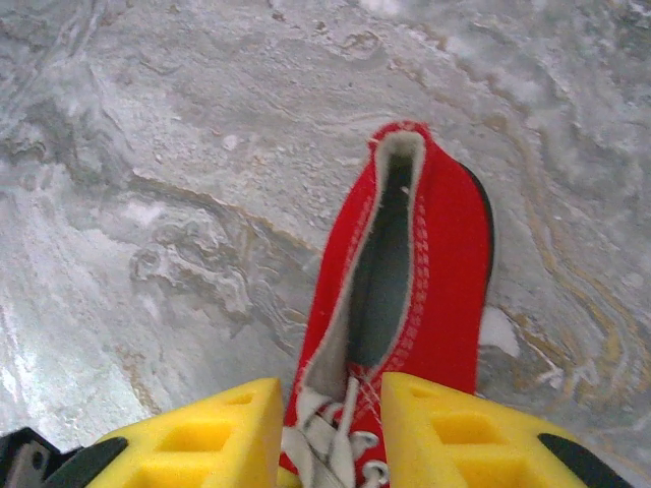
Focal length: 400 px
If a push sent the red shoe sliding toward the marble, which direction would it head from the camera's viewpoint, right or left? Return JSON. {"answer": "left"}
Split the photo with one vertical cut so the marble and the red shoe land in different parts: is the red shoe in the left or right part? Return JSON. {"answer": "right"}
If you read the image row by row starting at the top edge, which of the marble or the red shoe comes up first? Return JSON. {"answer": "the marble"}
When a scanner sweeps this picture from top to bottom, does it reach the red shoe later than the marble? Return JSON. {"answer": "yes"}
